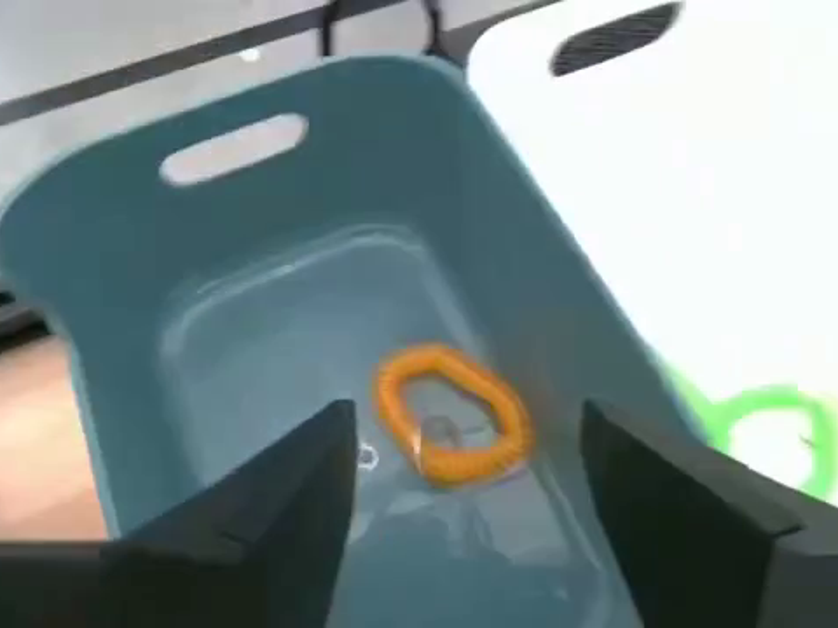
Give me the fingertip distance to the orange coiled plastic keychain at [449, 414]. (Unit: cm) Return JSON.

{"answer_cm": 9.4}

